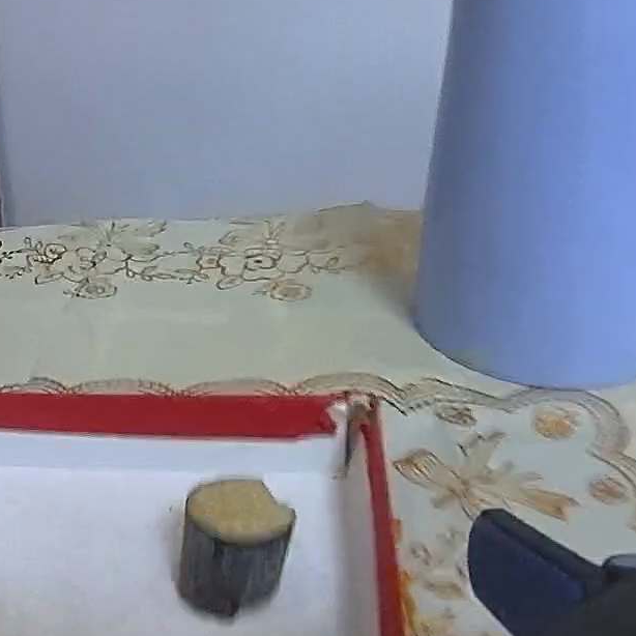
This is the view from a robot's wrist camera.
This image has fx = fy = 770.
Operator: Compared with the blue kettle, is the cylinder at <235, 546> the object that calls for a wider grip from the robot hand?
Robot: no
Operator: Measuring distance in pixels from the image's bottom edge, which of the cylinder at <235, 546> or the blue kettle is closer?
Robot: the cylinder
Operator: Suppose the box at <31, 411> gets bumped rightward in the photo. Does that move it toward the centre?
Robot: yes
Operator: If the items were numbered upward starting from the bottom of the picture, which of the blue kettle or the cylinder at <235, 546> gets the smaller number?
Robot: the cylinder
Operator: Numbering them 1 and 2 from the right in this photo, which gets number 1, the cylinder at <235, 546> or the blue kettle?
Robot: the blue kettle
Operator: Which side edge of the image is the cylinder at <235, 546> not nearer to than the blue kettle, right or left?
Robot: right
